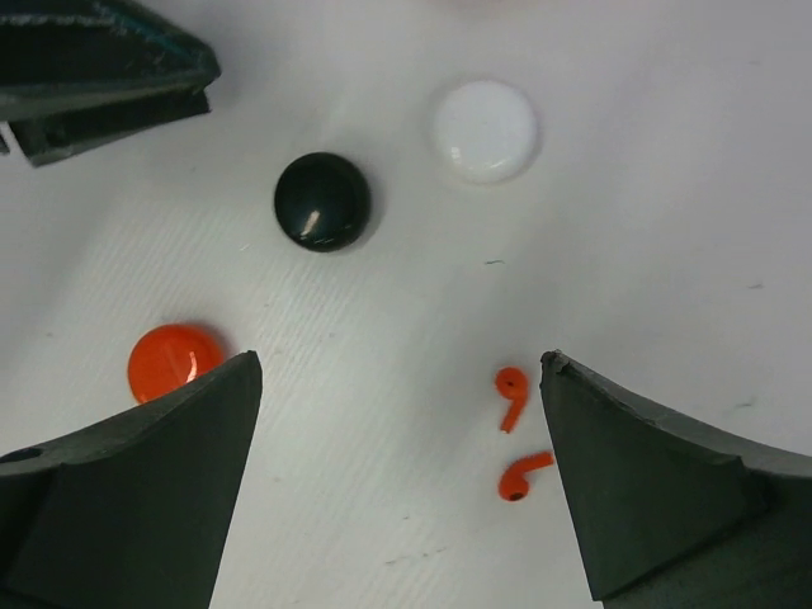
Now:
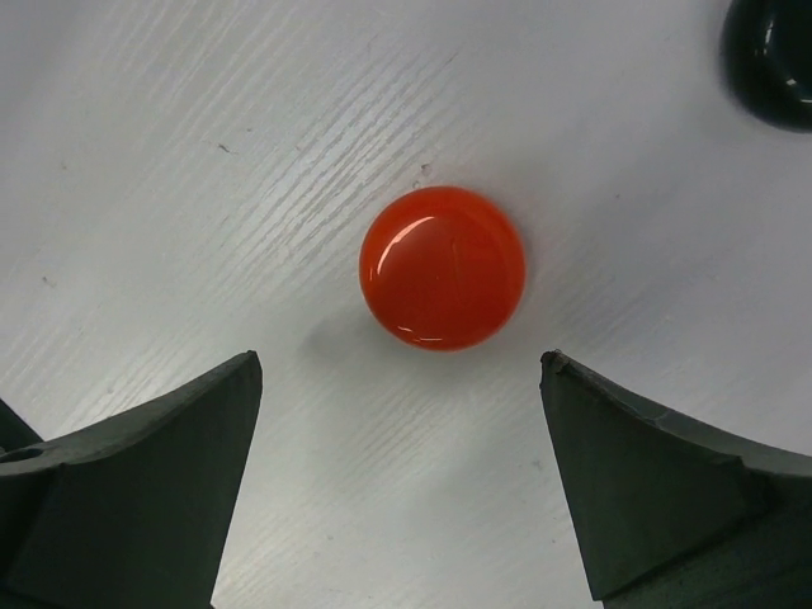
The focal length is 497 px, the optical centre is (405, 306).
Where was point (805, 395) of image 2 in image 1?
[403, 385]
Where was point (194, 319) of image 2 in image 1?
hidden
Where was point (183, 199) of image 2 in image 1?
[29, 373]
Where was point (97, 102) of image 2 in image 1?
out of view
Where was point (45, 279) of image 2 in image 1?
out of view
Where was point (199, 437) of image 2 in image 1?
on the gripper
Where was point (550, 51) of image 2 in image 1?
[208, 242]
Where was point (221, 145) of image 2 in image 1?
[48, 335]
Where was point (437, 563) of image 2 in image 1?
[238, 577]
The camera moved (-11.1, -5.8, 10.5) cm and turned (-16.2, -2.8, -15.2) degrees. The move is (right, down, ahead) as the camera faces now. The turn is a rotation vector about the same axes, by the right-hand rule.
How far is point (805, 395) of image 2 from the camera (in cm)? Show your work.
In image 1: (403, 385)
Lens distortion: small
Corrected for the turn = (403, 385) rotated by (16.2, 2.8, 15.2) degrees = (425, 245)
Parallax in x = 425 - 805 = -380 px
Pixels from centre = 425 - 405 = 20 px
Depth = (focal length * move right - pixels from centre * move ahead) / parallax = (497 * (-11.1) - 20 * 10.5) / (-380) = (-5516.7 - 210) / (-380) = -5726.7 / (-380) = 15.1 cm
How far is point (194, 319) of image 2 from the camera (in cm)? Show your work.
In image 1: hidden, so can't triangulate
Depth ≈ 17.8 cm
